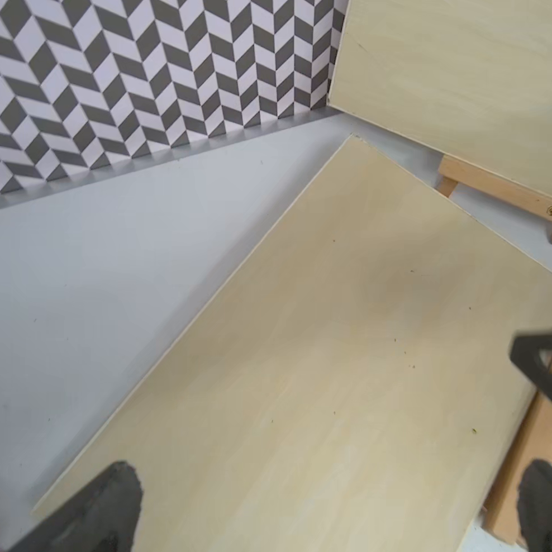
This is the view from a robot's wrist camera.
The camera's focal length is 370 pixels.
Do we move right or left to line up with the board at (322, 380)? Answer in a sentence.

Measured against the claw, the board at (322, 380) lies right.

Is the board at (322, 380) still farther away than 0.5 metres along the line the tool tip is pointing? Answer yes or no.

No

